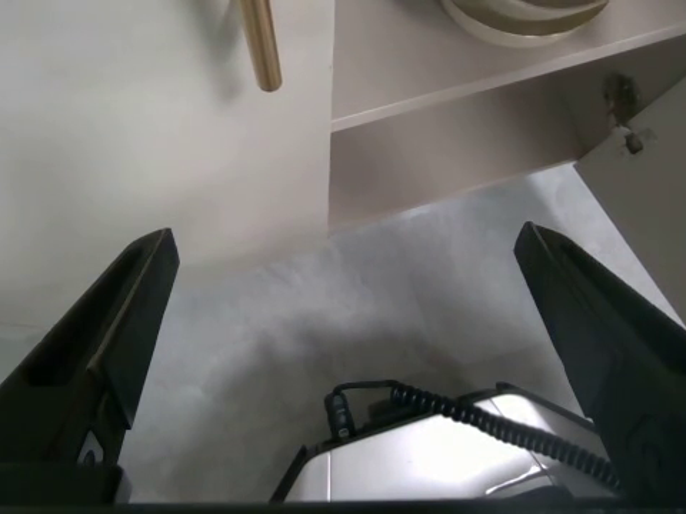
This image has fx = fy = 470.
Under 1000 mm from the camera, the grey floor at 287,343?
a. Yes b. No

a

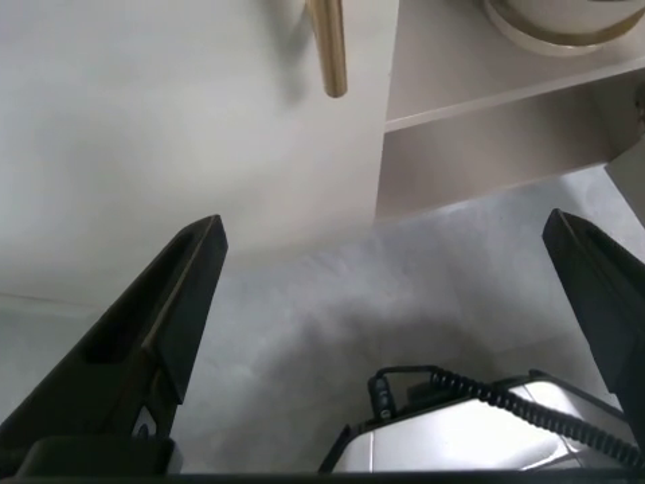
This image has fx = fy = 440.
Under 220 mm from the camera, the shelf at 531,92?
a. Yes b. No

b

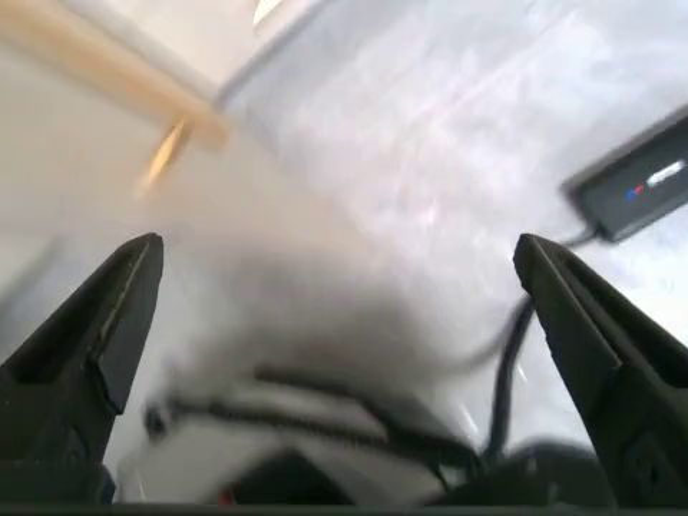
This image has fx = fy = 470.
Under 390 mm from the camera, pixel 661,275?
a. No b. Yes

a

